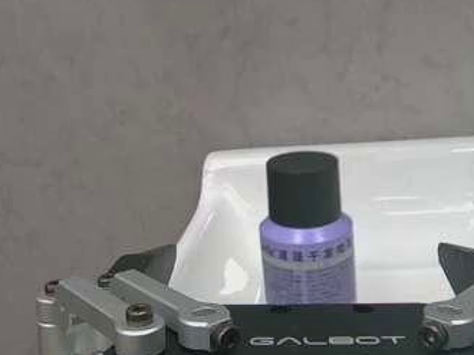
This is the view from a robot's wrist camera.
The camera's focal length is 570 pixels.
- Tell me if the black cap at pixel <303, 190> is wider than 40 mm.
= No
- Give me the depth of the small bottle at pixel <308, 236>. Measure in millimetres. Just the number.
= 242
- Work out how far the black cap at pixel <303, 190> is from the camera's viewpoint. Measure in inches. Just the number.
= 9.4
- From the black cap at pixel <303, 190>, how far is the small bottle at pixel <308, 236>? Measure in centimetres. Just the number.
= 2.0
